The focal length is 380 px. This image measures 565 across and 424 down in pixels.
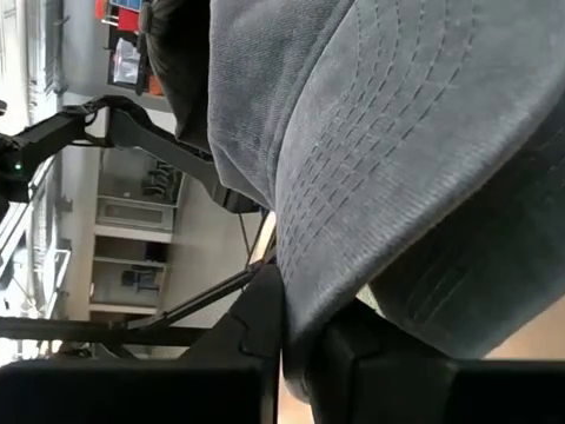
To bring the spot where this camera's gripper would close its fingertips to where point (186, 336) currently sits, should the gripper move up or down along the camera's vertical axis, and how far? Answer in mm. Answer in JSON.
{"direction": "down", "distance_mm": 234}

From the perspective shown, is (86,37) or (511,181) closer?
(511,181)

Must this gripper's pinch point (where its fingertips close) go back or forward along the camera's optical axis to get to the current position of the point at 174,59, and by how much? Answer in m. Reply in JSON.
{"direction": "forward", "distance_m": 0.128}

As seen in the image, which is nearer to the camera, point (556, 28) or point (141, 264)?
point (556, 28)

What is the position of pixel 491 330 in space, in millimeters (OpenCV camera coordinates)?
(50, 29, 97)

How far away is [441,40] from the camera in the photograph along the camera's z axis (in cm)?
8.4

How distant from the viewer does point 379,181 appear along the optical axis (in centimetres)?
8.0

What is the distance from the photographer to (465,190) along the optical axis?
6.7 cm

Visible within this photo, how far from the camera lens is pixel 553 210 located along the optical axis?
87 millimetres

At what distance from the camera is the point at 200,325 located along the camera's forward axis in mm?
807

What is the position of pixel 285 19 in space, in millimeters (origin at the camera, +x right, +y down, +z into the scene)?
(1, -60, 120)

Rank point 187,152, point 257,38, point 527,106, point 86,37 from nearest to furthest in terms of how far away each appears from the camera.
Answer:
point 527,106 → point 257,38 → point 187,152 → point 86,37

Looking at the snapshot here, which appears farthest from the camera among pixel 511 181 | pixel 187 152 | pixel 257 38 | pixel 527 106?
pixel 187 152

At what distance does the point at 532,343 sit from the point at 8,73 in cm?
486.2

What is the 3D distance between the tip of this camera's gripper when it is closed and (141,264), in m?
4.957

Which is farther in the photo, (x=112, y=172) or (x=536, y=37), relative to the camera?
(x=112, y=172)

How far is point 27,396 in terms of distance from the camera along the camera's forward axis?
0.109 feet

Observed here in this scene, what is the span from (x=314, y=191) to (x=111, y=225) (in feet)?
16.511

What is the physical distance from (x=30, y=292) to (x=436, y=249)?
5075 mm

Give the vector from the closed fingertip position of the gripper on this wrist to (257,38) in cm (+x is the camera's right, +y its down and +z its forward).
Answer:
(-0.9, -7.7, 1.6)

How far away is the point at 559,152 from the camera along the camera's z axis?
0.085 metres

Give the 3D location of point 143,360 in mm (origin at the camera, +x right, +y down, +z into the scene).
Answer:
(-13, 14, 34)

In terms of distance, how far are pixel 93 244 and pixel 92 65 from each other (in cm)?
224.8

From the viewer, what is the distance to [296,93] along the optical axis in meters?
0.125

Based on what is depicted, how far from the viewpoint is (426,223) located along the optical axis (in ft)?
0.226

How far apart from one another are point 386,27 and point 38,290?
5072 millimetres

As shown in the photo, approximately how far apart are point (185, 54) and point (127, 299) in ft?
15.986
